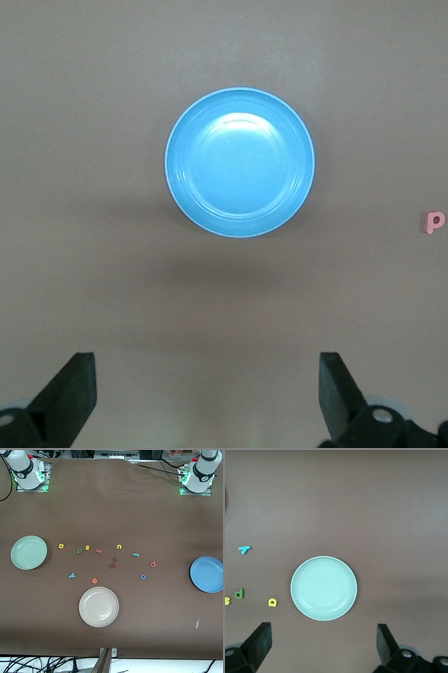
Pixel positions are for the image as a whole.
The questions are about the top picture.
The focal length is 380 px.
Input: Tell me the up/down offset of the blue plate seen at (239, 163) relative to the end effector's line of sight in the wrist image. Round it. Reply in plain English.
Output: Offset is 0.10 m up.
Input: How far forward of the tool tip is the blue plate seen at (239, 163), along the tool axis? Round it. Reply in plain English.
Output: That'd be 0.37 m.
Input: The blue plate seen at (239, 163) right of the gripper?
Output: yes
